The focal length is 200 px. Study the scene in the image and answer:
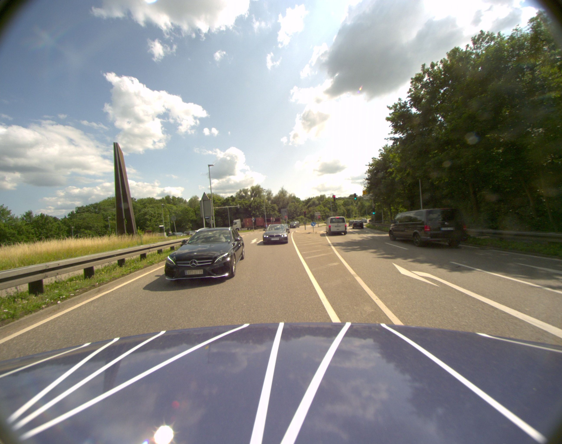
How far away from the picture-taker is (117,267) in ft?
22.0

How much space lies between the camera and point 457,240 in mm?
8648

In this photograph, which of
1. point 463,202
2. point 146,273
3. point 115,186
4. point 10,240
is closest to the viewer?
point 146,273

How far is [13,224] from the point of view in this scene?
5238 cm

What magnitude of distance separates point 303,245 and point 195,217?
66924mm

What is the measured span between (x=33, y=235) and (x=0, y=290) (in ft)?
265

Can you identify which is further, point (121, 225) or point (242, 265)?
point (121, 225)

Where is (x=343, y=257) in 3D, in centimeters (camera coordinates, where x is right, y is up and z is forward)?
(276, -148, 880)

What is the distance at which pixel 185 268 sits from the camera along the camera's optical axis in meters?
5.07

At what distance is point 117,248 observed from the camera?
1546 centimetres

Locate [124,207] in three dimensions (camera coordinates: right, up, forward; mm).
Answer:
(-18859, 2007, 23637)

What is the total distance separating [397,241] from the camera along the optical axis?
12762mm

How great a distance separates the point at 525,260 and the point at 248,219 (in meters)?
58.3

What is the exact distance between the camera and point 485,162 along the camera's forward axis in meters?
10.3

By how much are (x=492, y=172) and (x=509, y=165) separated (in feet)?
6.88

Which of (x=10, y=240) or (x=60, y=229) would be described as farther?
(x=60, y=229)

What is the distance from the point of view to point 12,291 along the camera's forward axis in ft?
11.6

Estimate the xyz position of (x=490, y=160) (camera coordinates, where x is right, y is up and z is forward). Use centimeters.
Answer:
(1079, 331, 1023)

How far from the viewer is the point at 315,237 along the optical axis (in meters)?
20.3

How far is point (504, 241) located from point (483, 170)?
385 cm

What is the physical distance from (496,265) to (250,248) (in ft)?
37.8

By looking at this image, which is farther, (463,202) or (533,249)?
(463,202)

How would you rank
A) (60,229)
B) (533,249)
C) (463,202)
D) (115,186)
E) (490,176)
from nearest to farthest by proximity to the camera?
(533,249)
(490,176)
(463,202)
(115,186)
(60,229)
